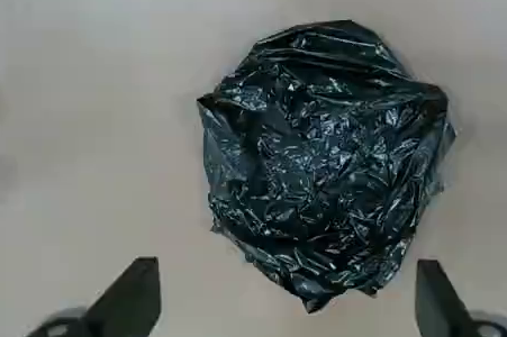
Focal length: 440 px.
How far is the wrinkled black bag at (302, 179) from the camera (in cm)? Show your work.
Real size ≈ 32.9 cm
Opposite edges: (243, 250), (400, 64)
Size in the image = √((400 - 243)² + (250 - 64)²) = 243 px
Distance = focal length × real size / size in the image = 440 × 32.9 / 243 = 59.6 cm
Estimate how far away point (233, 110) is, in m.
0.550
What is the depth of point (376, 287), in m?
0.583
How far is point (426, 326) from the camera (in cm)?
13.0
